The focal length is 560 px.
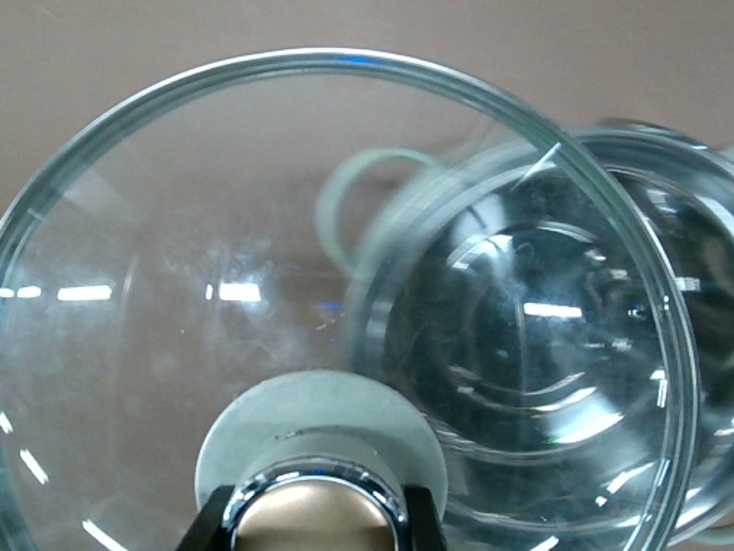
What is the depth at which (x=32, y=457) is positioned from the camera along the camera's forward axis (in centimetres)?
19.4

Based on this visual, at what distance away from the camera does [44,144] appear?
39.8cm

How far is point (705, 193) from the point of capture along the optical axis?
31.8 cm

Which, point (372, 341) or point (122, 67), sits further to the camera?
point (122, 67)

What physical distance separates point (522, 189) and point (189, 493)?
170 mm

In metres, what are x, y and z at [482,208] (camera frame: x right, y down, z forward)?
(0.045, -0.026, 0.221)

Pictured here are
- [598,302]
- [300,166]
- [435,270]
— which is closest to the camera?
[598,302]

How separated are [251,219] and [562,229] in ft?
0.698

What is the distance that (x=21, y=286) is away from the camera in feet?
0.600

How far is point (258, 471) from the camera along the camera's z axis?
13.0 centimetres

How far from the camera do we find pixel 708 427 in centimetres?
34.4

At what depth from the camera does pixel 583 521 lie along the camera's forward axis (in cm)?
20.0

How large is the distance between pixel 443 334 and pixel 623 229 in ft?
0.337

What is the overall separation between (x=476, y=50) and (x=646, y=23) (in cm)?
11.3

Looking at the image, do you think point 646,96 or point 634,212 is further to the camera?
point 646,96

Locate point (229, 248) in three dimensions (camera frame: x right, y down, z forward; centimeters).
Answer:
(-8.2, -1.6, 33.4)

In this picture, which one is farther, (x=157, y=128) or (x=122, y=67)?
(x=122, y=67)

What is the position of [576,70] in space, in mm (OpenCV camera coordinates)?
(141, -138, 387)

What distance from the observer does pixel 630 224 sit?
177mm

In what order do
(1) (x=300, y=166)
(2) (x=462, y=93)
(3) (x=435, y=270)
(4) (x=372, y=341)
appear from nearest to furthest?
(2) (x=462, y=93) → (3) (x=435, y=270) → (4) (x=372, y=341) → (1) (x=300, y=166)

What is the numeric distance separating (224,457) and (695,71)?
39.9cm

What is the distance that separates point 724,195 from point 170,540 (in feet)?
1.082

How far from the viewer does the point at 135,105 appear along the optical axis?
6.44 inches
